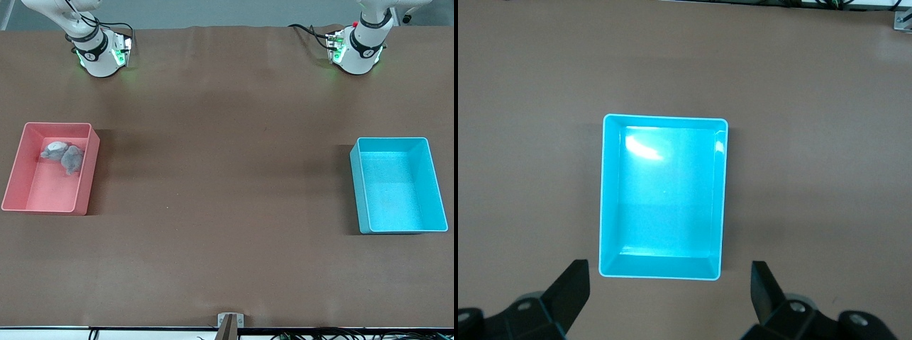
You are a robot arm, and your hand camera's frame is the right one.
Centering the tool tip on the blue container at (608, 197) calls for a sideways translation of 153 millimetres to the left.
